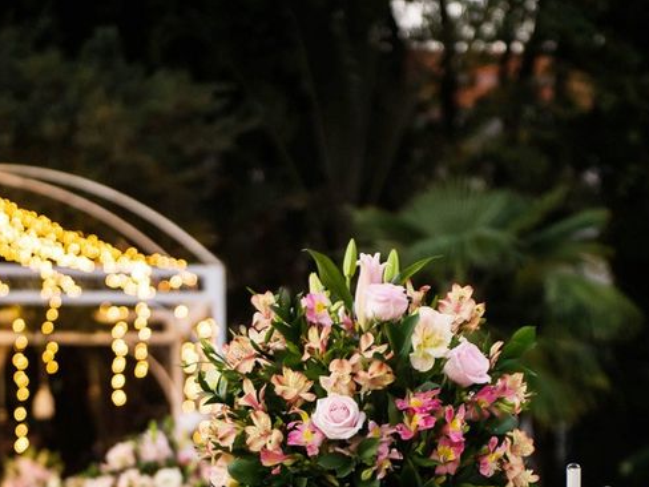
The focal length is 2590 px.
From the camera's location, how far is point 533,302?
58.2 ft

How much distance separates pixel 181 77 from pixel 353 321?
16.2 meters

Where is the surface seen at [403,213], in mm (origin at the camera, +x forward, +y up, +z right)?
(17787, 205, 542)

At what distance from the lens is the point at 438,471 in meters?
3.61

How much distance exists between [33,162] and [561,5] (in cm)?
470

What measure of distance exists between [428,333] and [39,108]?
15.2 meters

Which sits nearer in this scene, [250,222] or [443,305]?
[443,305]

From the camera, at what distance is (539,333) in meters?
17.4

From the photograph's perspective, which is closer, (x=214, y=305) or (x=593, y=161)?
(x=214, y=305)

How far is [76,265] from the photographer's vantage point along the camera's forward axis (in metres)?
12.2

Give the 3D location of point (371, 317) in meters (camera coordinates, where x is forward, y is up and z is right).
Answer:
(3.68, -0.10, 0.07)

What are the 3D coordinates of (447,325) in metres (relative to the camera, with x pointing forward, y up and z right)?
(3.66, -0.12, 0.17)

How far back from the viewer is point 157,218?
1286 cm

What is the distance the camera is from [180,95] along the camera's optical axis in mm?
19231

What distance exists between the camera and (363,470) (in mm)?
3583

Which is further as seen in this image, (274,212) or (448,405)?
(274,212)

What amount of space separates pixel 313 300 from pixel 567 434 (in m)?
19.2

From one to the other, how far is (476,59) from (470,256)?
6778 millimetres

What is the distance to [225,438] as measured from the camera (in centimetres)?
370

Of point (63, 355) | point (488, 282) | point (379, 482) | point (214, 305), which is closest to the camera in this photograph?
point (379, 482)

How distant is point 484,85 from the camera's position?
2538 cm

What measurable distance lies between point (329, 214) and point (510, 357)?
17.9m

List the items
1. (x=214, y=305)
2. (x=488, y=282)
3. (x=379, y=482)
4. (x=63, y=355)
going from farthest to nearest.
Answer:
(x=63, y=355)
(x=488, y=282)
(x=214, y=305)
(x=379, y=482)
